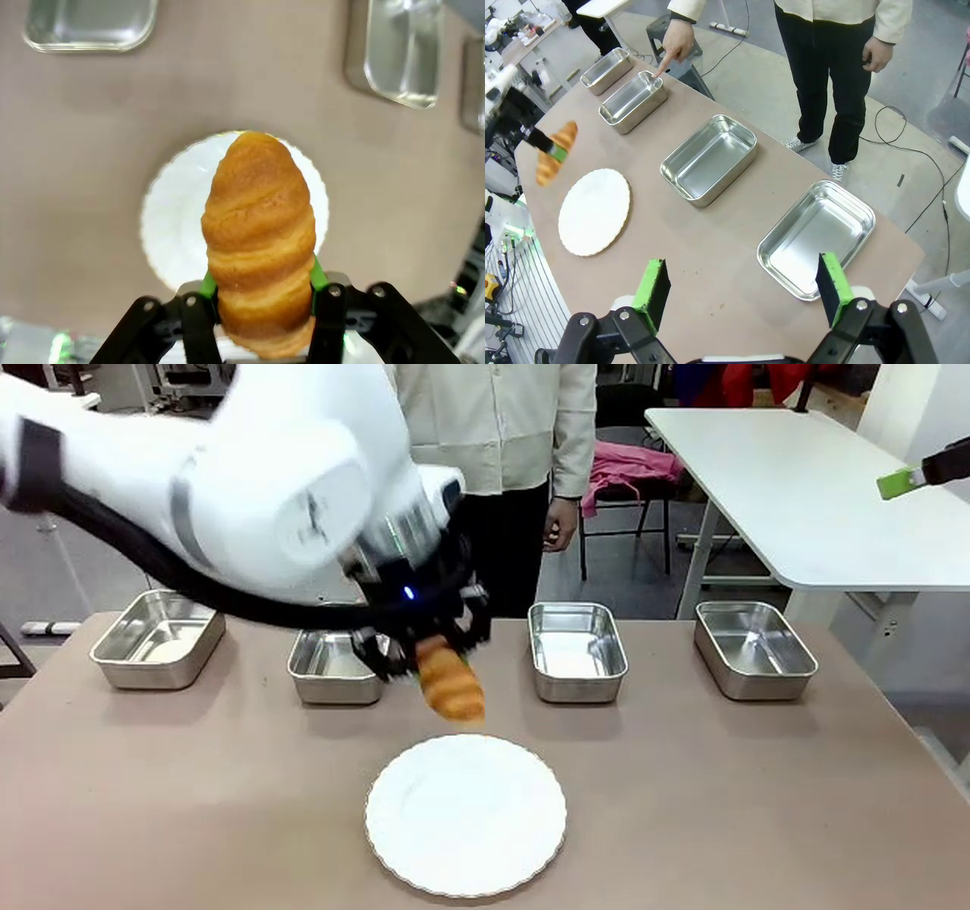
The depth of point <316, 73> is 290 mm.
The estimated depth of the plate near <170, 229> from the camera is 297 mm.
The 3D distance between the plate near <170, 229> and point <316, 73> comes to 242 mm.
Between point <448, 174> and point <9, 128>, the one that lies farther from the camera is point <448, 174>.
